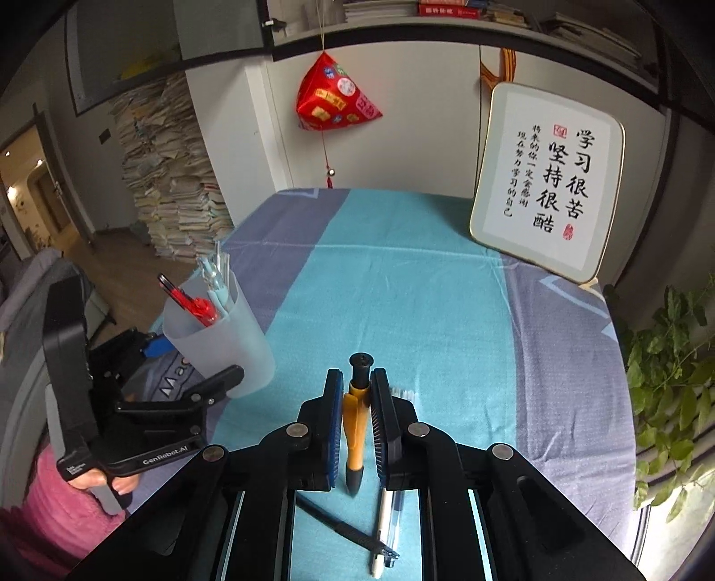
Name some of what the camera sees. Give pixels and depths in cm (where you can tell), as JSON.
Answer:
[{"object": "pink sleeve", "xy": [63, 510]}, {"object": "orange pen", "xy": [355, 429], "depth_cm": 11.9}]

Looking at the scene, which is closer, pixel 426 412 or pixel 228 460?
pixel 228 460

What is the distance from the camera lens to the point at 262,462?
0.194 ft

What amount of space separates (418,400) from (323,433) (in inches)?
6.14

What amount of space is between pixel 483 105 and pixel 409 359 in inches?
22.42

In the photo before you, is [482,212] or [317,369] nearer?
[317,369]

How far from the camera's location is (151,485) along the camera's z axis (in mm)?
163

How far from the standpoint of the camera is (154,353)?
0.644 ft

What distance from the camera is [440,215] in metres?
0.399

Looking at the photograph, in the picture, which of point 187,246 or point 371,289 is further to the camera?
point 187,246

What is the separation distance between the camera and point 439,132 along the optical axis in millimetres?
520

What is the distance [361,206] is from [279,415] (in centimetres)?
34.9

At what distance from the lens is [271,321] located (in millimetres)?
290

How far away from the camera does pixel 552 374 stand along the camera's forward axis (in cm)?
20.5

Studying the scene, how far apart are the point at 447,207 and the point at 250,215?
0.352 meters

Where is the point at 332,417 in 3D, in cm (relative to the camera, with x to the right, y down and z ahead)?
(-0.7, 3.5, 8.2)

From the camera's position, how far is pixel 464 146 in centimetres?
52.5

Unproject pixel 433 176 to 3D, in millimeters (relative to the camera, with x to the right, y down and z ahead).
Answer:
(194, -319, 610)
